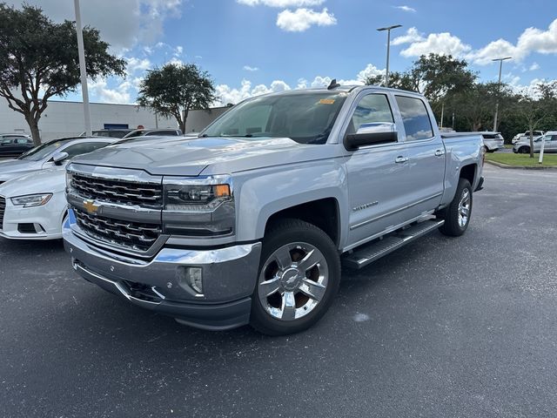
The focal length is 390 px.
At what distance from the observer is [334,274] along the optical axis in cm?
325

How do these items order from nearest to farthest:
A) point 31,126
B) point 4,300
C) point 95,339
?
point 95,339 → point 4,300 → point 31,126

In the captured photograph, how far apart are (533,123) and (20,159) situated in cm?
2619

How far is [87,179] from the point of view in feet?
9.64

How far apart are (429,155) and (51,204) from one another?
4.80m

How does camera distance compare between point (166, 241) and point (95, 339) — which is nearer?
point (166, 241)

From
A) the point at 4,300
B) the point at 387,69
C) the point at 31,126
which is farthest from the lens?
the point at 387,69

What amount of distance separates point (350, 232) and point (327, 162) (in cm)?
70

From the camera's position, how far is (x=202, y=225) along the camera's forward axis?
240 cm

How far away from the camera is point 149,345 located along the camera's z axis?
3020 mm

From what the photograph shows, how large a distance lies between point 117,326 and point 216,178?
5.87 feet

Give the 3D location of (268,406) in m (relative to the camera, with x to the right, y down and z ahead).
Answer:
(-0.06, 1.18, 2.35)

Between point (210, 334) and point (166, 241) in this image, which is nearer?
point (166, 241)

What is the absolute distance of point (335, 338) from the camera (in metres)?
3.09

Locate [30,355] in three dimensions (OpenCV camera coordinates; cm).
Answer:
(-183, 108, 289)

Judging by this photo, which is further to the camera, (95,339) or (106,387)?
(95,339)

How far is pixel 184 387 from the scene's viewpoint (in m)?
2.52

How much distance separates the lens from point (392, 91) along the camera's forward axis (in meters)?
4.33

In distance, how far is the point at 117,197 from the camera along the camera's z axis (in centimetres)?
269

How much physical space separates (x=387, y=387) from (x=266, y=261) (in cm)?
113

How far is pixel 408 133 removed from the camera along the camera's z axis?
14.5 ft

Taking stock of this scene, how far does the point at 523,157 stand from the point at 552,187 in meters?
14.2

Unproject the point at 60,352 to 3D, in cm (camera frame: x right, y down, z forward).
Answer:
(-163, 107, 294)
